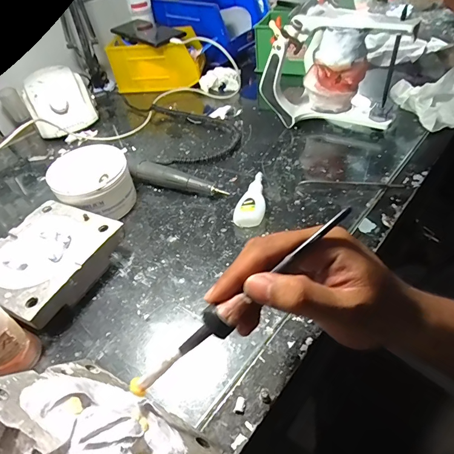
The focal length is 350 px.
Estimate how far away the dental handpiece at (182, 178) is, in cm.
45.9
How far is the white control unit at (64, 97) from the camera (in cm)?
60.1
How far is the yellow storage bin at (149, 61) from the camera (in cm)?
68.8
